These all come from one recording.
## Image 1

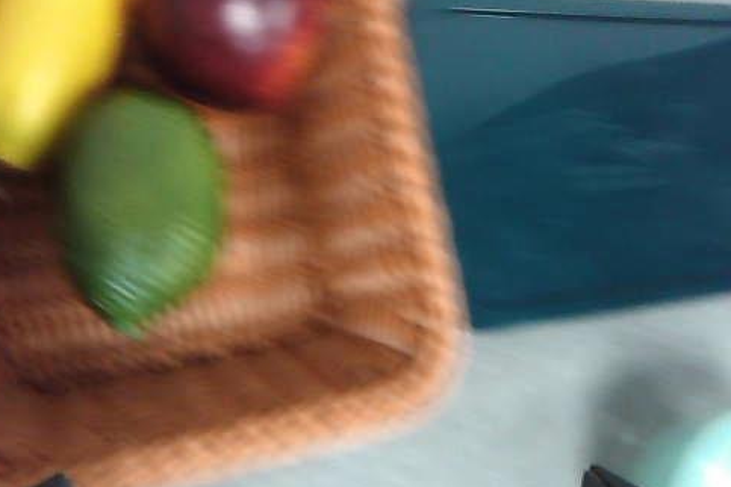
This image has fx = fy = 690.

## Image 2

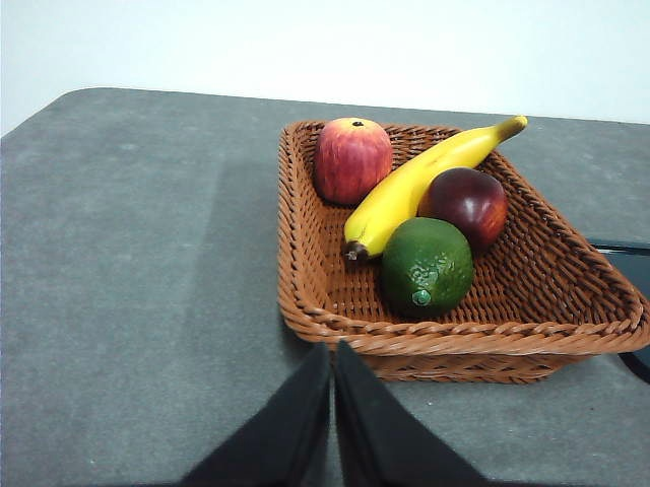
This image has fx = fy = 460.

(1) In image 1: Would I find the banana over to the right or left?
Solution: left
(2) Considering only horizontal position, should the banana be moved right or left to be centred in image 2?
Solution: left
